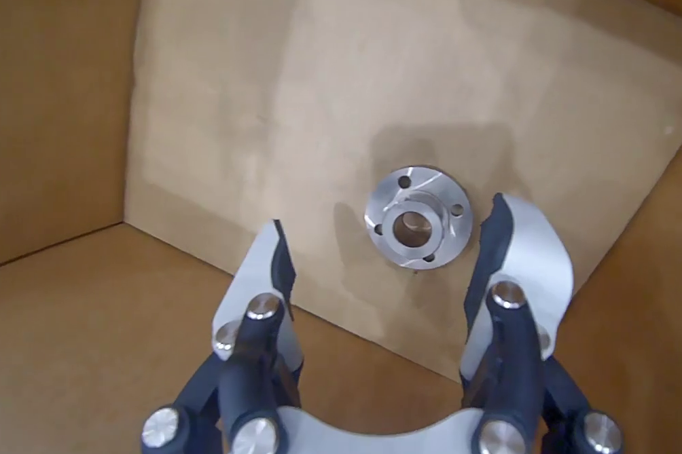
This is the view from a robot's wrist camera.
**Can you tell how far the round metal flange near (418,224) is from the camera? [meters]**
About 0.171 m.

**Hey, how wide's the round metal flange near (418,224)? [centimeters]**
Looks like 5.5 cm.

